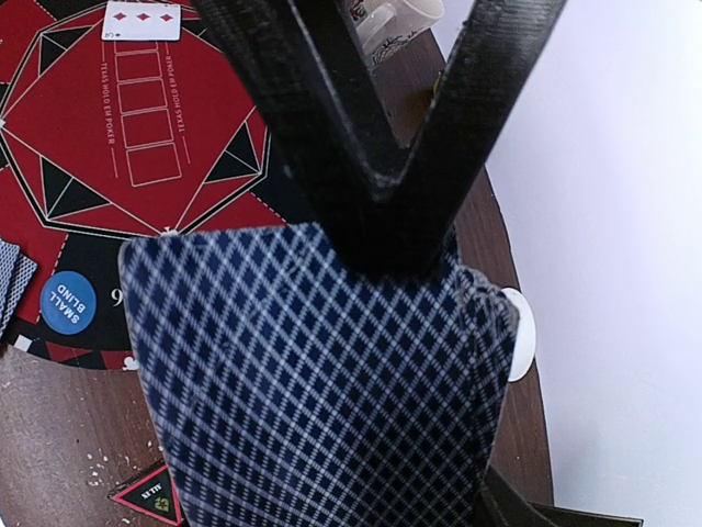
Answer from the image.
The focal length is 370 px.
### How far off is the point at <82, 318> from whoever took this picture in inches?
9 inches

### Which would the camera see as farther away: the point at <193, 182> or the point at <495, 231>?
the point at <495, 231>

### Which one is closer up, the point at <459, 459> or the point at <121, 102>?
the point at <459, 459>

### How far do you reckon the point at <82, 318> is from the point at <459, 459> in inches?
11 inches

